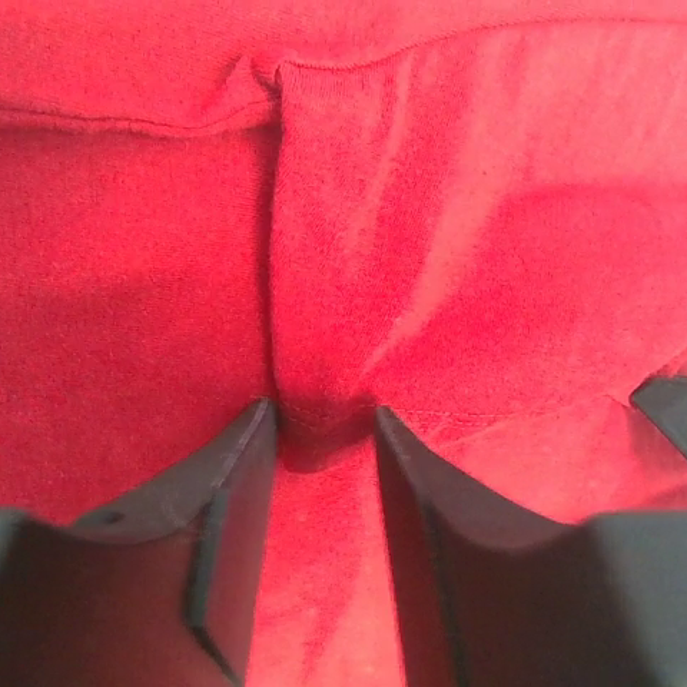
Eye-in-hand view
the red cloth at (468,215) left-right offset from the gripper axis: Right: 4.0 cm.
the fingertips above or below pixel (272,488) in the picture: Above.
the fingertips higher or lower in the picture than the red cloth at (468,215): Lower.
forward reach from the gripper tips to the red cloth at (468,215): 4.4 cm.
